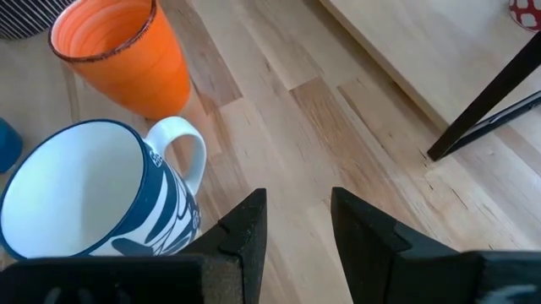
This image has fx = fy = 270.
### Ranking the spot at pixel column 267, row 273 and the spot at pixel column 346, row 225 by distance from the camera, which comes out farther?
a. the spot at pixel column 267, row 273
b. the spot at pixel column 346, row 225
a

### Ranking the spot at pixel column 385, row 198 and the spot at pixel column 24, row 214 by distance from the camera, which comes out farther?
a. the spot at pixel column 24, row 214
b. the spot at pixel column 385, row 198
b

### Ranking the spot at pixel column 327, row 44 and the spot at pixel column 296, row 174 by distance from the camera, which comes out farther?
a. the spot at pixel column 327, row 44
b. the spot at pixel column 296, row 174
a

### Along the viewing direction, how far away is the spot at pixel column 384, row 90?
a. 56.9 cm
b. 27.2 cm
b

